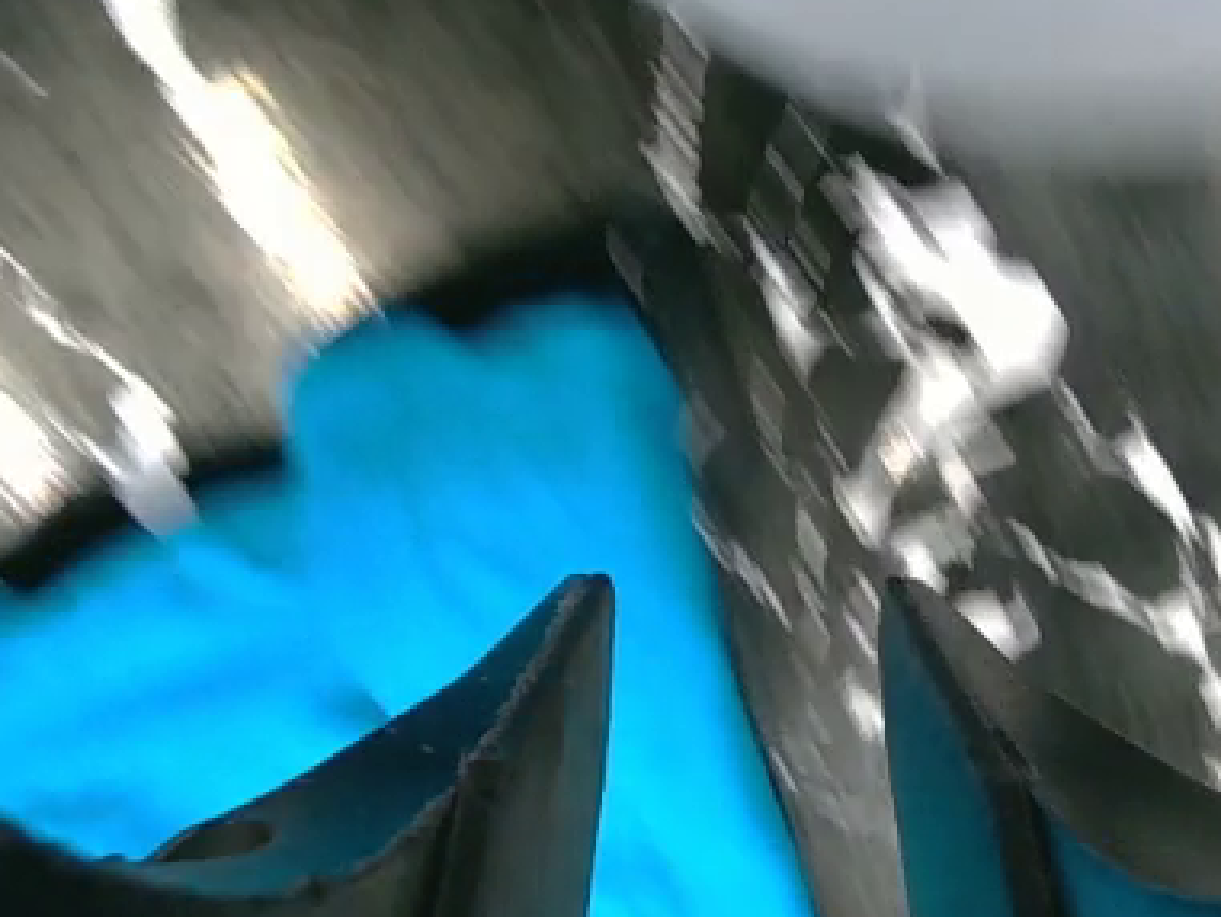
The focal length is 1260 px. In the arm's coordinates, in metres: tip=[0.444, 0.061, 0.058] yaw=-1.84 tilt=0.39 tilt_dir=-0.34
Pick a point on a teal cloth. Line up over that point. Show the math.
Teal cloth: at (107, 706)
Going straight down, the gripper lands at: (735, 426)
Error right in the picture ≈ -0.100 m
Error up in the picture ≈ -0.040 m
Picture right, in the arm's axes = (cos(yaw), sin(yaw)) = (cos(-1.84), sin(-1.84)) = (-0.266, -0.964)
Picture up, in the arm's axes = (-sin(yaw), cos(yaw)) = (0.964, -0.266)
Move = error right × picture right + error up × picture up = -0.100 × (-0.266, -0.964) + (-0.040) × (0.964, -0.266) = (-0.012, 0.107) m
Goal = tip + move = (0.444, 0.061) + (-0.012, 0.107) = (0.432, 0.168) m
Distance to move = √((-0.012)² + 0.107²) = 0.108 m
Lined up before the move (within 0.02 m)? 0.108 ≥ 0.02, so no
